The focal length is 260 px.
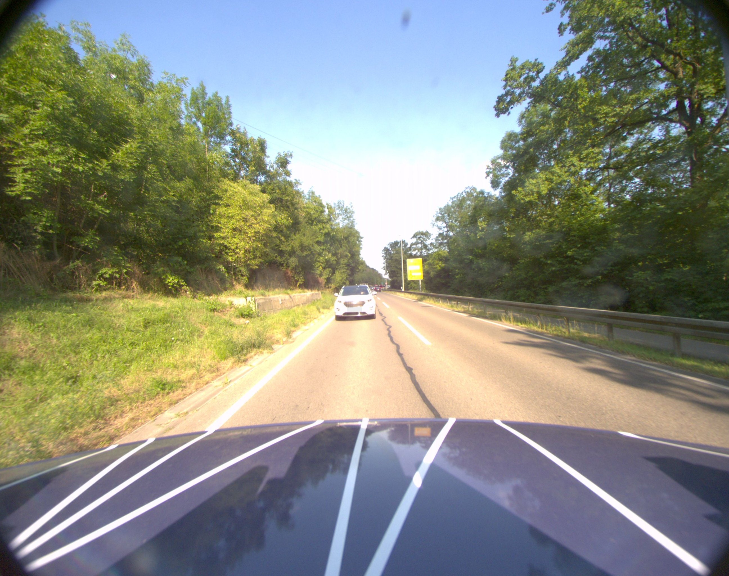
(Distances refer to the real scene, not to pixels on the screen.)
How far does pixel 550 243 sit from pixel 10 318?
16.5 m

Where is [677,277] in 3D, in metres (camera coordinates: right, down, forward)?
(9.33, -0.40, 7.66)

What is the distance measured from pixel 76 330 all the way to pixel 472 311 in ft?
47.8

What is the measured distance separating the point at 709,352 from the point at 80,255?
53.2 feet

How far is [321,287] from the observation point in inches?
1223

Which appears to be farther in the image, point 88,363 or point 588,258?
point 588,258

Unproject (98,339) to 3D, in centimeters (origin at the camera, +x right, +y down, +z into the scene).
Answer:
(-548, 99, 524)

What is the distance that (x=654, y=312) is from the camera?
27.7 ft

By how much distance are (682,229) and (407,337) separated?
10004 millimetres

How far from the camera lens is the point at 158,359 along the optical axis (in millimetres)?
5380

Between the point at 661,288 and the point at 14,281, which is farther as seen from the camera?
the point at 661,288

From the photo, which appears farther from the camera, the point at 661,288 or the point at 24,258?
the point at 661,288

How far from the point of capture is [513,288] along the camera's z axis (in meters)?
16.5

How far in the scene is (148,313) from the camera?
7.04 meters

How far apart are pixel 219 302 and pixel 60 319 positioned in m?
5.31

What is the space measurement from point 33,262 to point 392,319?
39.6ft

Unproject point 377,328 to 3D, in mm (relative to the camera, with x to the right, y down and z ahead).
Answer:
(430, 1479, 9982)

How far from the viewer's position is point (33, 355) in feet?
13.3

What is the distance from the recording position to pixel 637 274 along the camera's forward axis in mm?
9402

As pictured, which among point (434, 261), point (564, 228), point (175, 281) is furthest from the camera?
point (434, 261)

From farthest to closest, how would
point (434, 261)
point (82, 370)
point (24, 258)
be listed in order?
point (434, 261), point (24, 258), point (82, 370)

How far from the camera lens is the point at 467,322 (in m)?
10.9

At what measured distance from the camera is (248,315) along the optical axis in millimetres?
10182
